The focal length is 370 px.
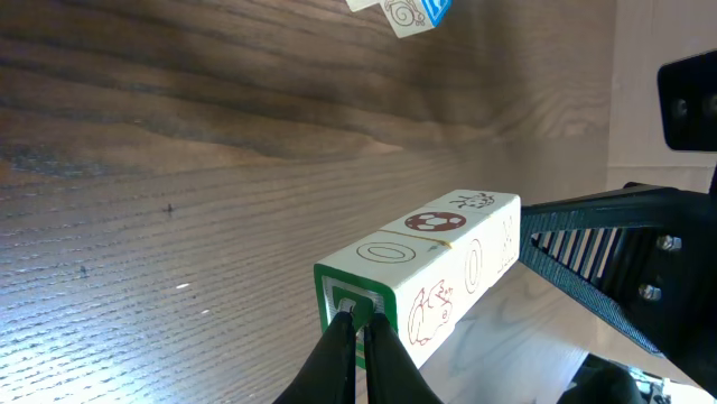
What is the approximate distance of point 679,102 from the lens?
0.532ft

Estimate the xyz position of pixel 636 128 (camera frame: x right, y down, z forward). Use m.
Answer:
(0.510, -0.138, 0.666)

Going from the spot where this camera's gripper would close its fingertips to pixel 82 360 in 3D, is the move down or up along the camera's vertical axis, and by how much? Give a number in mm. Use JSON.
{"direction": "down", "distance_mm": 28}

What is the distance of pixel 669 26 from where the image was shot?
61.1 cm

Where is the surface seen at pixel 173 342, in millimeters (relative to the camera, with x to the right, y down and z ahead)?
(-85, 63, 163)

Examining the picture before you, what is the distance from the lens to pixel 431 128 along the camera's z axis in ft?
0.947

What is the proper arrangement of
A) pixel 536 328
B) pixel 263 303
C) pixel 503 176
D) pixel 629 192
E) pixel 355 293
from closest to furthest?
pixel 355 293 → pixel 629 192 → pixel 263 303 → pixel 503 176 → pixel 536 328

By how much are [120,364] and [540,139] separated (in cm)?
46.6

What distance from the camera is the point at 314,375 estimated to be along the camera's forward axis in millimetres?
62

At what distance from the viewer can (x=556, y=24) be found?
45.5 cm

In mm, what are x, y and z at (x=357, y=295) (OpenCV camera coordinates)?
(-1, 25, 98)

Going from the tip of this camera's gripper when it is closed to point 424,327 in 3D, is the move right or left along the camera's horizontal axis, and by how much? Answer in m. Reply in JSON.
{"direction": "right", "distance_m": 0.018}

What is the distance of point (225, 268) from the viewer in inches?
7.03

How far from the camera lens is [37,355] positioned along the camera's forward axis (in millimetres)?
131

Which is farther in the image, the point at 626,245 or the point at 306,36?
the point at 306,36

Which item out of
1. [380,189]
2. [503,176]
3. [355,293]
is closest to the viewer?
[355,293]

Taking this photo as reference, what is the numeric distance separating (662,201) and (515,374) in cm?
40.6

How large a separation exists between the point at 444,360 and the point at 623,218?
24.1 centimetres

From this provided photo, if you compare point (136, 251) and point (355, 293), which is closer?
point (355, 293)

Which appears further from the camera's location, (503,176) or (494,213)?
(503,176)

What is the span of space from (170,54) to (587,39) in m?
0.616

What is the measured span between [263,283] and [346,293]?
0.107m

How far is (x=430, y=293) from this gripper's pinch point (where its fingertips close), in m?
0.023

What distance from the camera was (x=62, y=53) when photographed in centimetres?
12.8

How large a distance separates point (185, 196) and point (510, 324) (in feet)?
1.337

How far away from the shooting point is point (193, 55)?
0.522 ft

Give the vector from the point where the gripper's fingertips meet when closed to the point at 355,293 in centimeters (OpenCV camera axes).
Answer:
(-0.1, -0.9, 0.3)
